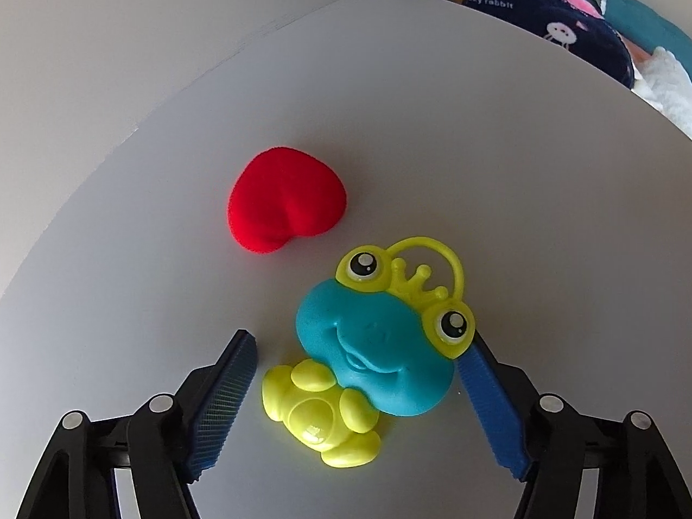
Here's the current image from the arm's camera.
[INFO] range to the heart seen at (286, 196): 12.7 cm.
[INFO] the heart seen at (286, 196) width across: 4.8 cm.
